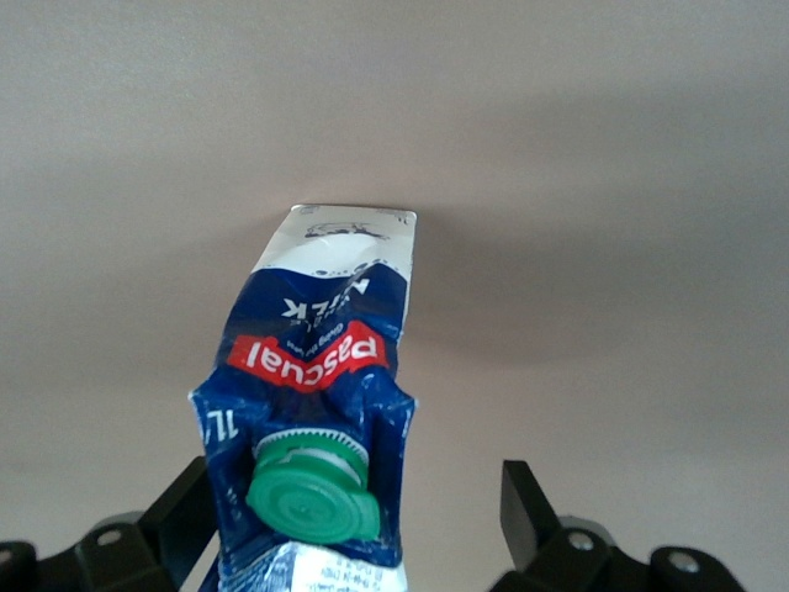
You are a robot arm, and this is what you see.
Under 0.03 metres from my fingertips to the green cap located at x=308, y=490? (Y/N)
N.
